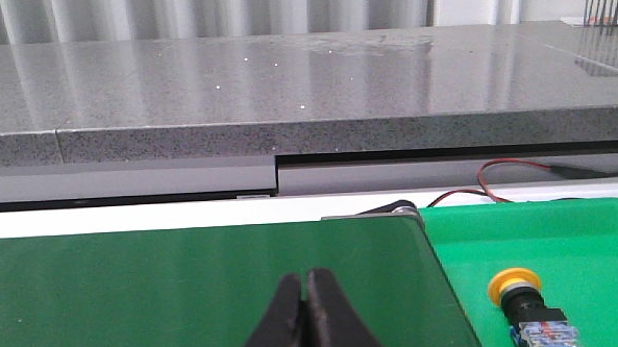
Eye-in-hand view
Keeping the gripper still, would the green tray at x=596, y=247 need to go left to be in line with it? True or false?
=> True.
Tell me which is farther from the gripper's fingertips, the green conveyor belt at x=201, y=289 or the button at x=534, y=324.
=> The button.
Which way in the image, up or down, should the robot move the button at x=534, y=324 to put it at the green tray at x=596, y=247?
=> Up.
